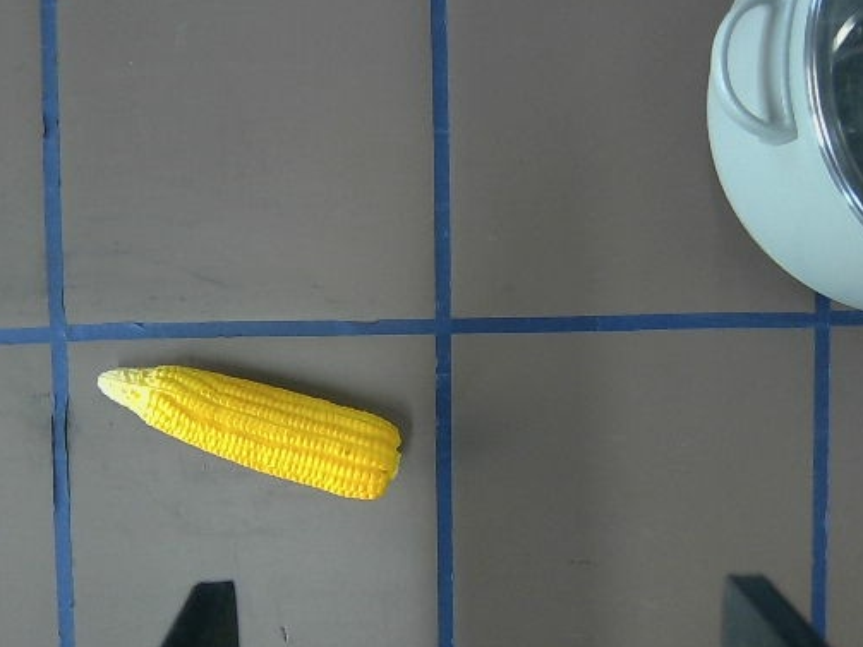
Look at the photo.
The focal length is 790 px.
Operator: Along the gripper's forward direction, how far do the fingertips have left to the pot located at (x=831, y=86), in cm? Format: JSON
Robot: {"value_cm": 21.5}
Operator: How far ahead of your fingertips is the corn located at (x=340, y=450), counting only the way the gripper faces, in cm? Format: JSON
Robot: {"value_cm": 28.8}
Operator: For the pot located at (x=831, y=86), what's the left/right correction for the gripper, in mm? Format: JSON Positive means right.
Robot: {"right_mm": 179}
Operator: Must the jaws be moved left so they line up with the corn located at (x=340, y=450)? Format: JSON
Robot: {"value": true}
